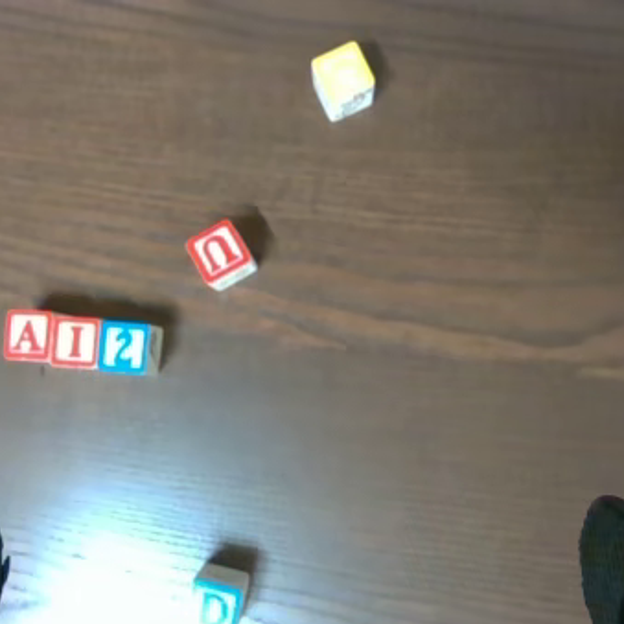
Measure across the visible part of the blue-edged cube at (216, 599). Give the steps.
Physical size ~ 2.9 cm
Edge pixels: (194, 594), (244, 606)
Size in pixels = sqrt((244 - 194)**2 + (606 - 594)**2) = 51 px
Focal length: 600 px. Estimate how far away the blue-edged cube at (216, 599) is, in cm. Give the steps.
Distance = focal length * physical size / size in pixels = 600 * 2.9 / 51 = 34.1 cm
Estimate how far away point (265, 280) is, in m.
0.381
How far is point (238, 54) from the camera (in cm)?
39.5
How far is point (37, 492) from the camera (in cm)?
38.6
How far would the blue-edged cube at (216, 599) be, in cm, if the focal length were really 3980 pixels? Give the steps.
Distance = focal length * physical size / size in pixels = 3980 * 2.9 / 51 = 226.3 cm
